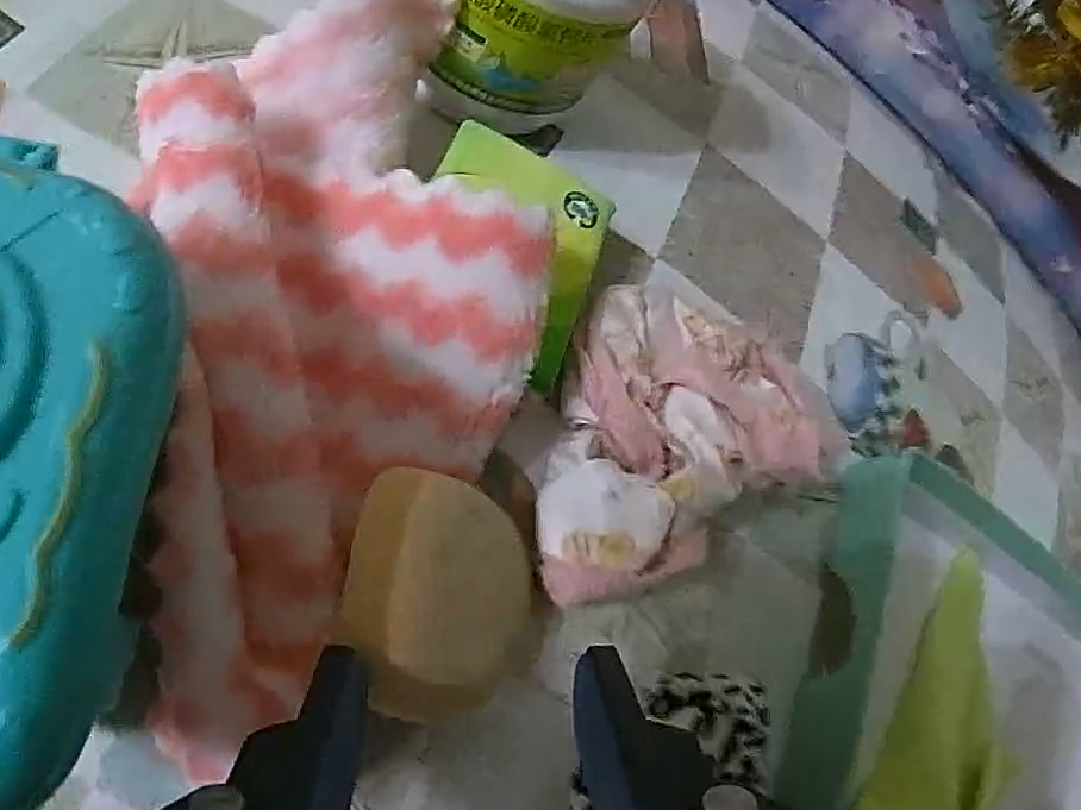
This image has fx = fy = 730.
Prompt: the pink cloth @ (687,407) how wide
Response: 55mm

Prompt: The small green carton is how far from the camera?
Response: 172mm

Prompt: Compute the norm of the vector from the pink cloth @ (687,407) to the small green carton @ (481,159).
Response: 81mm

